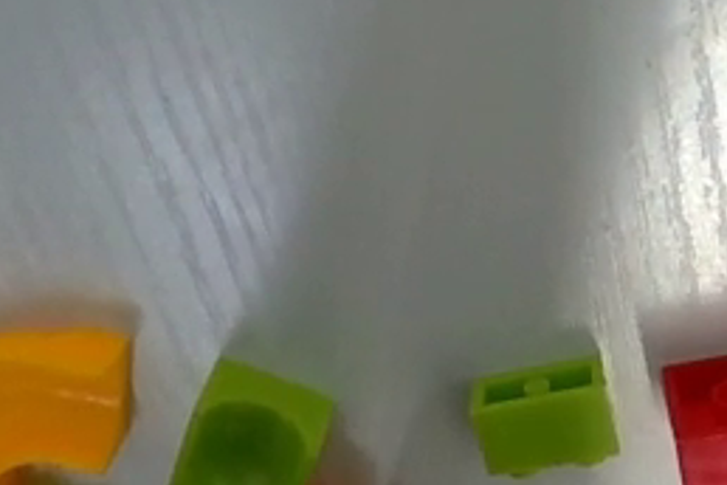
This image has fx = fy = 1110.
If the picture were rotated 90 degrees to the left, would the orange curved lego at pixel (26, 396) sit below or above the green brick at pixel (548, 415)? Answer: below
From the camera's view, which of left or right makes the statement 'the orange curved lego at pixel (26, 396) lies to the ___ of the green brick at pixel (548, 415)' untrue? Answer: right
